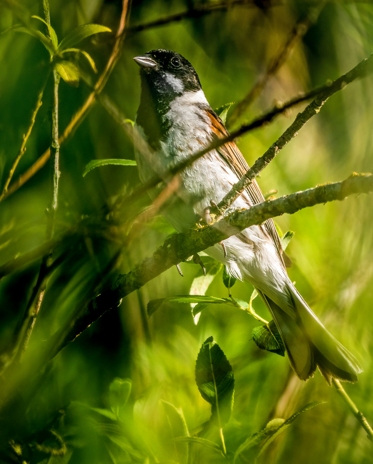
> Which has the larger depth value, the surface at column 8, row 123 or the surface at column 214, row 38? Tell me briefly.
The surface at column 214, row 38, it's more distant.
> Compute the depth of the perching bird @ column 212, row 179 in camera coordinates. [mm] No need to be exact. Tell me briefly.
It's roughly 230 millimetres from the lens.
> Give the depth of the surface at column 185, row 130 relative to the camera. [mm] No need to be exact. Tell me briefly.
Roughly 230 millimetres from the viewpoint.
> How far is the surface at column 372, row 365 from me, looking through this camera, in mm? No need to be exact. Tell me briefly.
Roughly 227 millimetres.
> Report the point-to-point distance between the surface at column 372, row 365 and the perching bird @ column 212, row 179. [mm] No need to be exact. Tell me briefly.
That's roughly 90 millimetres.
